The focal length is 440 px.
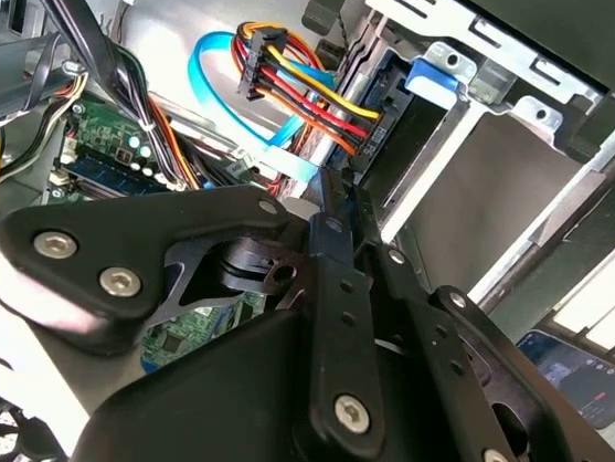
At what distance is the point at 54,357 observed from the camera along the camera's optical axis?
66mm

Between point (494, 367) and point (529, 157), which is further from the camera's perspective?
point (529, 157)

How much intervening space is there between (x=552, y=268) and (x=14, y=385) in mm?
159

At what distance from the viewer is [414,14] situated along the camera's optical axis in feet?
0.400

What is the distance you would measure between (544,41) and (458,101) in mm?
36

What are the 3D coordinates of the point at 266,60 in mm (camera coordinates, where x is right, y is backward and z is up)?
(-14, -147, 58)

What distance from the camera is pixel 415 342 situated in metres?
0.089

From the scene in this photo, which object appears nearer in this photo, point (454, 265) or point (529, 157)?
point (529, 157)

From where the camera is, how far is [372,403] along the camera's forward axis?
67mm

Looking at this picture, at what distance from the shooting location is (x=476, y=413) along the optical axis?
75mm

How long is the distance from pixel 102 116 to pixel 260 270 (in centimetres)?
24.4

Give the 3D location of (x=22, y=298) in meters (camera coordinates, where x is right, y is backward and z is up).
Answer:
(-0.044, -0.067, -0.011)

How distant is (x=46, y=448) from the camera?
318 millimetres

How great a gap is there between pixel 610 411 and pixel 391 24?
0.454 m

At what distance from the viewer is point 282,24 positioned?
27.8 cm

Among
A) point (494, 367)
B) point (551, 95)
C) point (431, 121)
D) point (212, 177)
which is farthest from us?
point (212, 177)

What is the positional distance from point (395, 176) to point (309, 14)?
0.066m

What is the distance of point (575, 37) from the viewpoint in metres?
0.118

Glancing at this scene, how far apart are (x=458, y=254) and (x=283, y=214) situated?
0.496 feet

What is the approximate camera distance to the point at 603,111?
0.132 m

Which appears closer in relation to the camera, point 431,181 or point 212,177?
point 431,181

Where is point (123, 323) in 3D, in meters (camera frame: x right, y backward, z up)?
(-0.028, -0.067, -0.014)

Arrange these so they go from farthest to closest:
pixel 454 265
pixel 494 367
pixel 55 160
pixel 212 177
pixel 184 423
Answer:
pixel 55 160, pixel 212 177, pixel 454 265, pixel 494 367, pixel 184 423
